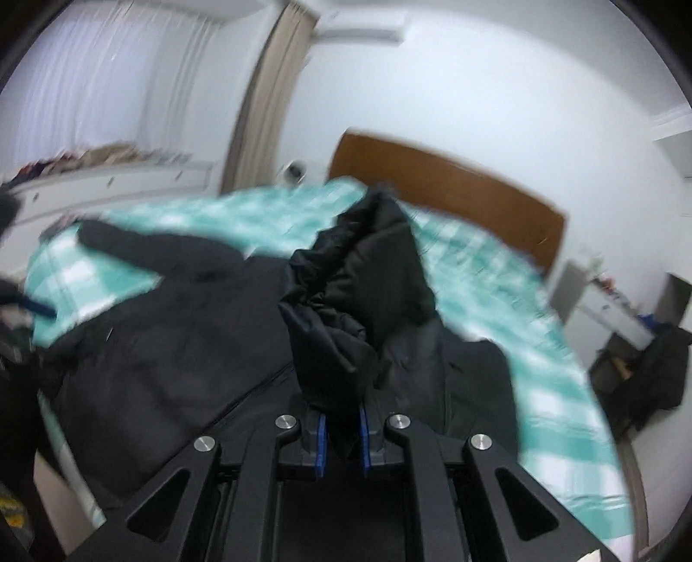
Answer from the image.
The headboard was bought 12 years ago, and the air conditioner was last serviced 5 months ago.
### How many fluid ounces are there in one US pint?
There are 16 fluid ounces in one US pint.

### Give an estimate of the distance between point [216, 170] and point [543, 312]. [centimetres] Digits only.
251

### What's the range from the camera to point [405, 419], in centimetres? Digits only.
7

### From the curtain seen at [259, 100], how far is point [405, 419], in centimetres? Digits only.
250

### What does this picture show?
A gripper holds up part of a black garment lying on a bed with a teal and white checked cover, in a bedroom with white walls and curtains.

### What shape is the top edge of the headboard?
The top edge of the headboard is a long, gentle curve.

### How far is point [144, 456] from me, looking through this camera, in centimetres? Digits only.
14

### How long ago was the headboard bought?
The headboard was bought 12 years ago.

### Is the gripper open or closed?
Nearly closed, on dark fabric

